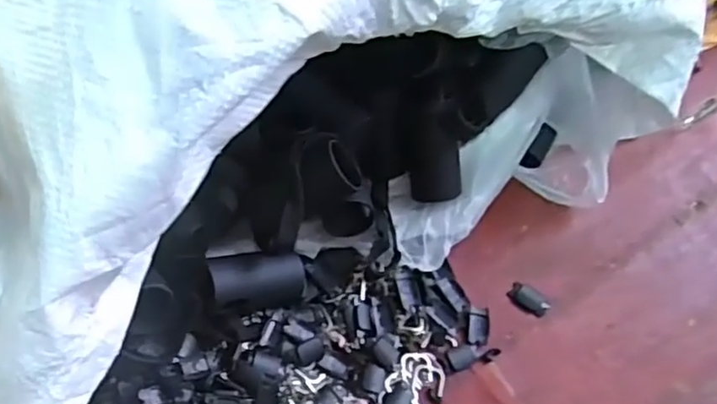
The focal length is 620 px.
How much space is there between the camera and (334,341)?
368 mm

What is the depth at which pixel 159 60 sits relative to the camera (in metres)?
0.210

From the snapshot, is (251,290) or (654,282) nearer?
(251,290)

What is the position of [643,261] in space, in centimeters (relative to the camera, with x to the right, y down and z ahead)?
(17.7, 4.1, 43.1)

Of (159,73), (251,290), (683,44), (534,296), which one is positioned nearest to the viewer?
(159,73)

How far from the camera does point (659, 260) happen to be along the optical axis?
0.431 metres

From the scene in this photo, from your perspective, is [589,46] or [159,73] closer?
[159,73]

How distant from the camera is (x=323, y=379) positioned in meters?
0.359

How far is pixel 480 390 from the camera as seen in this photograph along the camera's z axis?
37.4cm

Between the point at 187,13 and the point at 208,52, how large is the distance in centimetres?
1.4

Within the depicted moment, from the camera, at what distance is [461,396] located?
0.371 metres

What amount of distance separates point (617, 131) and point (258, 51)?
279 millimetres

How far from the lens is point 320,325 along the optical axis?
1.221 feet

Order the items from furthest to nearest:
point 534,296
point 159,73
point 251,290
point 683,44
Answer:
point 534,296 > point 683,44 > point 251,290 > point 159,73

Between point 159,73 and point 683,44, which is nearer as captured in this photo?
point 159,73

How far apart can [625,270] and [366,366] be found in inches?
7.07

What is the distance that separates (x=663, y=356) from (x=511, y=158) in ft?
0.495

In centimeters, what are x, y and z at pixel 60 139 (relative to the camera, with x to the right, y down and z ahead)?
(-10.6, -2.3, 21.2)

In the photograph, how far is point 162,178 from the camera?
216 mm

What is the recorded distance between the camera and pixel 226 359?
33.9cm

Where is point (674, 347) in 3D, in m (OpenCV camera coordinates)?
(0.188, 0.091, 0.408)

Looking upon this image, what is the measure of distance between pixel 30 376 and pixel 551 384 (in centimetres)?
29.1

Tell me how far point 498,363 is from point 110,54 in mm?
282
